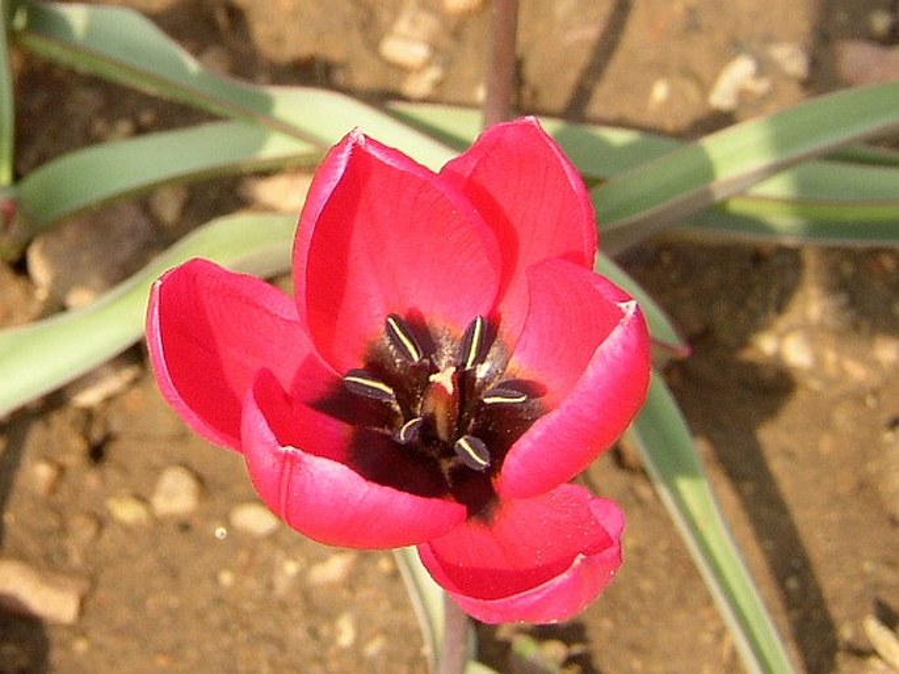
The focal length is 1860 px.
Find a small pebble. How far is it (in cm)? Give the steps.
Location: (736, 83)
Endpoints: (710, 105), (757, 64)
Apparent size = sqrt((757 - 710)^2 + (105 - 64)^2) = 62 px
Actual size ≈ 1.1 cm
Distance from the camera = focal length * actual size / apparent size = 1860 * 1.1 / 62 = 33.0 cm
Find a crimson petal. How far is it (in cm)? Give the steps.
Location: (386, 251)
Endpoints: (297, 300), (470, 206)
Apparent size = sqrt((470 - 297)^2 + (300 - 206)^2) = 197 px
Actual size ≈ 2.4 cm
Distance from the camera = focal length * actual size / apparent size = 1860 * 2.4 / 197 = 22.7 cm
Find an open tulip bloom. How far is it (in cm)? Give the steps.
Location: (427, 367)
Endpoints: (190, 261), (620, 529)
Apparent size = sqrt((620 - 190)^2 + (529 - 261)^2) = 507 px
Actual size ≈ 6.0 cm
Distance from the camera = focal length * actual size / apparent size = 1860 * 6.0 / 507 = 22.0 cm
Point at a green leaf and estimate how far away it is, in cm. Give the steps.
Location: (705, 527)
Endpoints: (652, 378), (771, 672)
Apparent size = sqrt((771 - 652)^2 + (672 - 378)^2) = 317 px
Actual size ≈ 4.6 cm
Distance from the camera = focal length * actual size / apparent size = 1860 * 4.6 / 317 = 27.0 cm
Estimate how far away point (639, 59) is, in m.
0.34
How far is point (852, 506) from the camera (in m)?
0.30
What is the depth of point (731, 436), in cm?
30.9
